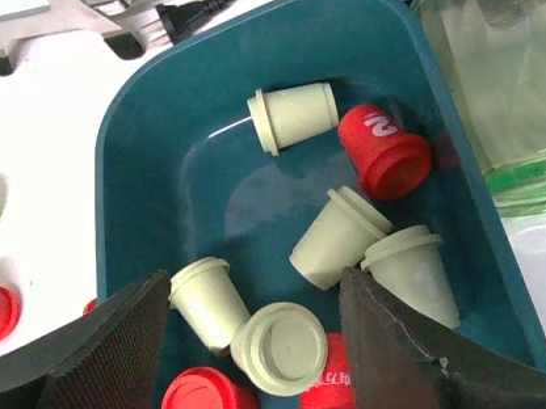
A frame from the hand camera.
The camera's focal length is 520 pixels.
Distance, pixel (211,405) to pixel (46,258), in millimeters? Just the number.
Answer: 178
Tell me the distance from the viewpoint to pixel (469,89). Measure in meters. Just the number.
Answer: 0.203
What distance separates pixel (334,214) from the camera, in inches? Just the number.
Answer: 9.4
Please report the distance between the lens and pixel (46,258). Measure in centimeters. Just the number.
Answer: 33.0
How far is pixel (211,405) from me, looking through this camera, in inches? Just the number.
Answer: 8.3
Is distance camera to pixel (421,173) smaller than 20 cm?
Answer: no
